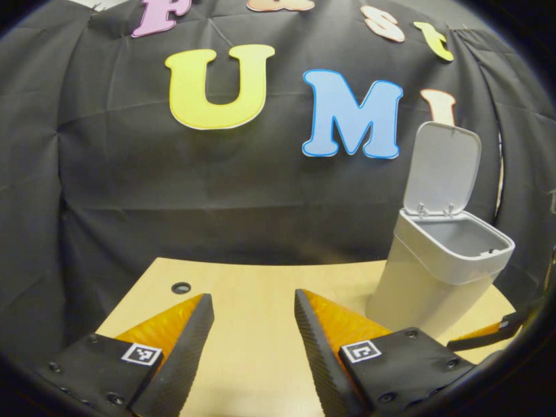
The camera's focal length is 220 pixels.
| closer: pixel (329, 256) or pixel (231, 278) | Pixel (231, 278) |
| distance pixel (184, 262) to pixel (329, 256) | 49.1 cm |
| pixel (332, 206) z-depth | 66.5 cm |
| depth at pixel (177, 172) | 58.6 cm |
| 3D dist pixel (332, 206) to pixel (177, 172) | 48.8 cm |
